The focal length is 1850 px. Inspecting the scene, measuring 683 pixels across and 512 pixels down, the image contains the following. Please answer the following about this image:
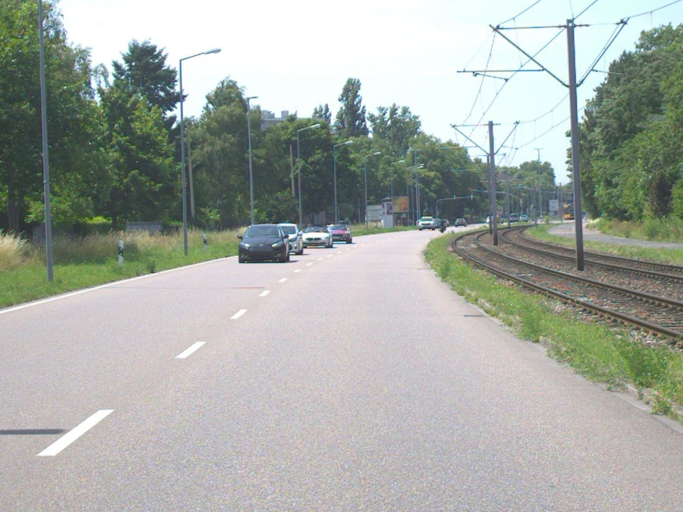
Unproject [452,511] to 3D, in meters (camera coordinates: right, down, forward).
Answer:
(0.58, 1.34, 9.75)

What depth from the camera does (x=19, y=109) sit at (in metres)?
63.7

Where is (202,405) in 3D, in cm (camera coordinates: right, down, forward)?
(-114, 123, 1530)

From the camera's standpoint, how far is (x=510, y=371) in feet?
62.7

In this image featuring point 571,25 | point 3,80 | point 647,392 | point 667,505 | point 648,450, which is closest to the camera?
point 667,505

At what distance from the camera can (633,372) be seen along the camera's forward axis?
17447 millimetres

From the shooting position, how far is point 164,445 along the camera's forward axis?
41.3 ft

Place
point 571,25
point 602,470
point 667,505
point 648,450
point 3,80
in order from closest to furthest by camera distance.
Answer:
point 667,505, point 602,470, point 648,450, point 571,25, point 3,80

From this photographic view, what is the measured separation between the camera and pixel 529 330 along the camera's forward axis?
25986 mm

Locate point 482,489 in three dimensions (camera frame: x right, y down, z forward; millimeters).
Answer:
(810, 1337, 10626)

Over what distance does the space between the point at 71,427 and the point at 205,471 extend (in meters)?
2.79

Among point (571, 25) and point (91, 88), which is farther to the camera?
point (91, 88)

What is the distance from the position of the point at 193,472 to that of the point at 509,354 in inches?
417

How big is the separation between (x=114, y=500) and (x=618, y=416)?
551 cm

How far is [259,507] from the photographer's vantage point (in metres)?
9.84

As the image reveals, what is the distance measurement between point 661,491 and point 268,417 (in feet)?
15.2

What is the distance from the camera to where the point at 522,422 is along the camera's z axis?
14.1m

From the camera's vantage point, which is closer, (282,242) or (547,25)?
(547,25)

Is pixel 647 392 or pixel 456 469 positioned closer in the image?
pixel 456 469

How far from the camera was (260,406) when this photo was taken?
1533cm

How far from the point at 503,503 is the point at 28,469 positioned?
3150 millimetres

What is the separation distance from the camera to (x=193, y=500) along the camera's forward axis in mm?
10057

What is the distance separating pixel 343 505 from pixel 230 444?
282 centimetres
